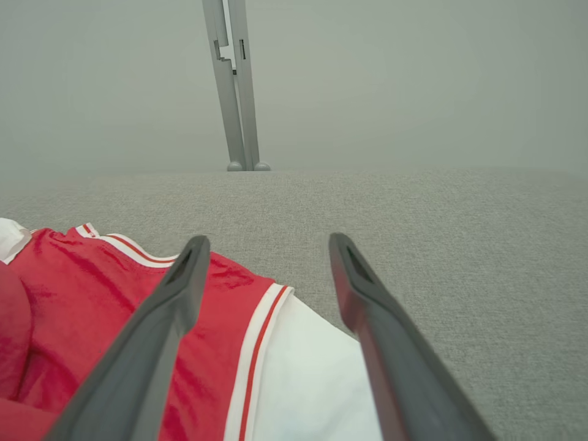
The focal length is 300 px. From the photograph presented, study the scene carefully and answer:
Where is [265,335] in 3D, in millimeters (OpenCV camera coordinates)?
(-19, 78, 204)

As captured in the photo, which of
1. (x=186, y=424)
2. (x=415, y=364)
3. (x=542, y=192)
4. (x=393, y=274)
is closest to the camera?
(x=415, y=364)

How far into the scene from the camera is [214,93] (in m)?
0.642

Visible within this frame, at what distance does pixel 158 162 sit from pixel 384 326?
78.6 centimetres

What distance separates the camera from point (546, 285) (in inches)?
10.07

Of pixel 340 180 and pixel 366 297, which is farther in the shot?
pixel 340 180

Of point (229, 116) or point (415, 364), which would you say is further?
point (229, 116)

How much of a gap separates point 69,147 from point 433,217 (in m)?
0.856

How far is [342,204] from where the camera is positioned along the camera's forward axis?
1.148ft

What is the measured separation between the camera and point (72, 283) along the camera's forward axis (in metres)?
0.240

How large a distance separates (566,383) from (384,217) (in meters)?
0.182

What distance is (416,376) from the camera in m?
0.066

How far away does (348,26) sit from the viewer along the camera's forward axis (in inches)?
21.97

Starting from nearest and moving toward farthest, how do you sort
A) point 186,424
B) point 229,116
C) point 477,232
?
point 186,424 → point 477,232 → point 229,116

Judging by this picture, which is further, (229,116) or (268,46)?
(229,116)

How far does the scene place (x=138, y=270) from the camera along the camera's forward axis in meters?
0.249

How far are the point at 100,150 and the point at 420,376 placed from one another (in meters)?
0.875

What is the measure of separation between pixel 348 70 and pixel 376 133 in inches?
5.80

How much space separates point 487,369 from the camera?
0.202 meters

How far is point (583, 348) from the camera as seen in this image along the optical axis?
21.3 centimetres

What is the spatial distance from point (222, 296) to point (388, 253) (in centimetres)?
15.2

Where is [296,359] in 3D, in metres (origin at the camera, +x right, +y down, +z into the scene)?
(0.001, 0.091, 0.200)

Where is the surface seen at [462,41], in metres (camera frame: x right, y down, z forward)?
(0.302, -0.321, 0.569)
